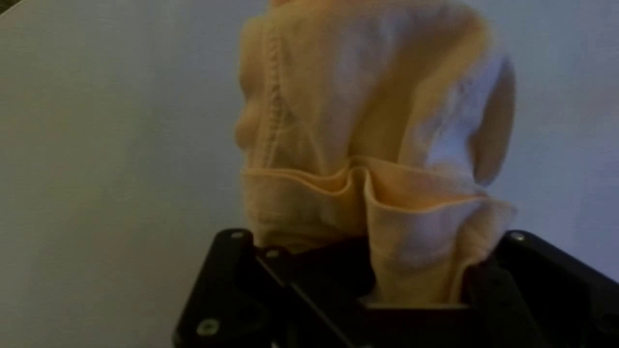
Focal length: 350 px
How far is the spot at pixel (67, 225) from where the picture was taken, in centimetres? Depth: 33 centimetres.
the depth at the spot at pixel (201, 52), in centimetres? Around 28 centimetres.
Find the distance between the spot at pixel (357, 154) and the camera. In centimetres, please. Close to 12 centimetres.
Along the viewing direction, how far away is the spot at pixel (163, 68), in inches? About 11 inches.
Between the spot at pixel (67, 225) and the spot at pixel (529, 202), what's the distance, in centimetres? Around 40 centimetres, point to point.
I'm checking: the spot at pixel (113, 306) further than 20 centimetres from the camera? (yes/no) yes
